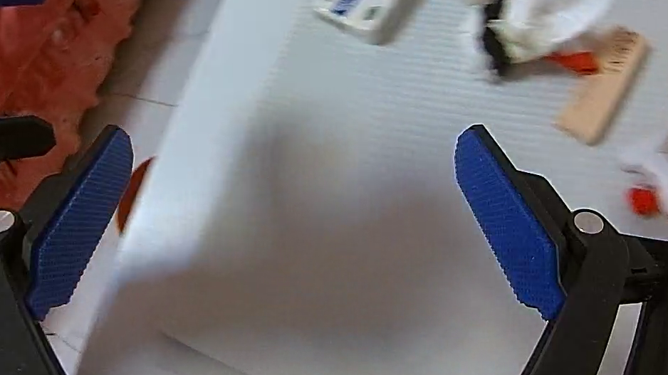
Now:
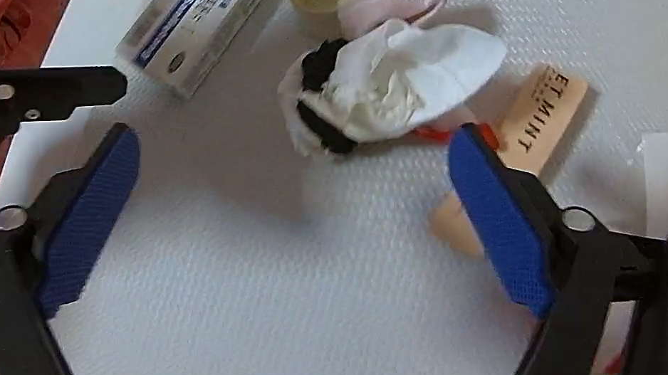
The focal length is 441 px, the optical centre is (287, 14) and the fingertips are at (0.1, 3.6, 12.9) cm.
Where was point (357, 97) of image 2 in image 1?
[526, 26]
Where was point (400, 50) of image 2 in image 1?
out of view
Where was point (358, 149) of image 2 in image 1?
[507, 76]
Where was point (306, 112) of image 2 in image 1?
[489, 38]
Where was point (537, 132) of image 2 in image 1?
[619, 63]
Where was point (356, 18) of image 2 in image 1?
out of view
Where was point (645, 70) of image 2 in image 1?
out of view
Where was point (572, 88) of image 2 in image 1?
[639, 39]
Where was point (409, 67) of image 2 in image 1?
[550, 13]
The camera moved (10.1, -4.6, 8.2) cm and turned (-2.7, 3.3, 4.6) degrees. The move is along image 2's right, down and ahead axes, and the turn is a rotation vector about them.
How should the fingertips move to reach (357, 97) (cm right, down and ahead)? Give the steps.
Match in image 1: (526, 26)
Lens distortion: too large to triangulate
Estimated depth ≈ 16.4 cm
Right of the camera = (x − centre x) × depth ÷ focal length = (357 − 287) × 16.4 ÷ 441 = 2.6 cm
Down from the camera = (y − centre y) × depth ÷ focal length = (97 − 14) × 16.4 ÷ 441 = 3.1 cm
Offset = (right, down, depth) − fingertips = (2.6, 3.1, 16.4) − (0.1, 3.6, 12.9) = (2.5, -0.5, 3.5) cm
Between the fingers? no
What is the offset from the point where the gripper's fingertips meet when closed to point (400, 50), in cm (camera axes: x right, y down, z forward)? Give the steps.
Match in image 1: out of view, so can't triangulate
Estimated depth ≈ 16.0 cm
Right of the camera = (x − centre x) × depth ÷ focal length = (400 − 287) × 16.0 ÷ 441 = 4.1 cm
Down from the camera = (y − centre y) × depth ÷ focal length = (50 − 14) × 16.0 ÷ 441 = 1.3 cm
Offset = (right, down, depth) − fingertips = (4.1, 1.3, 16.0) − (0.1, 3.6, 12.9) = (4.0, -2.3, 3.1) cm
Between the fingers? no
